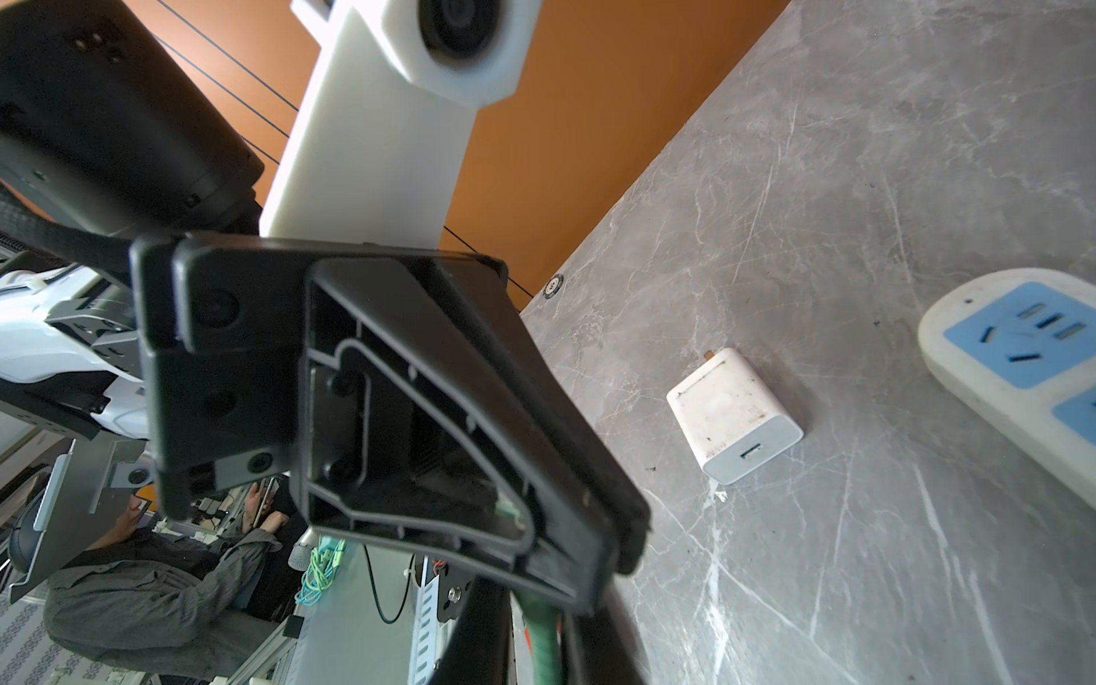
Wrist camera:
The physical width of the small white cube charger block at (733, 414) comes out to 2.1 inches.
